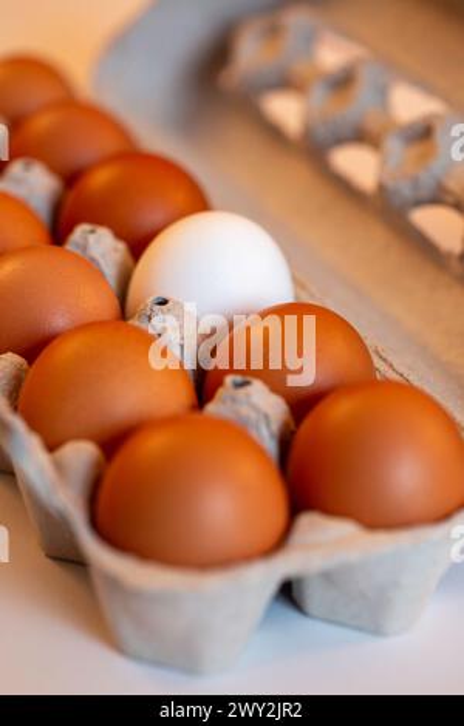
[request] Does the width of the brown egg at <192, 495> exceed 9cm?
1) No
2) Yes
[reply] 1) No
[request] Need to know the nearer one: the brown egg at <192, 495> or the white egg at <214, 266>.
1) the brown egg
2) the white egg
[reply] 1) the brown egg
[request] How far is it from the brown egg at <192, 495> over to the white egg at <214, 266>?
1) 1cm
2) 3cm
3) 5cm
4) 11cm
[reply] 4) 11cm
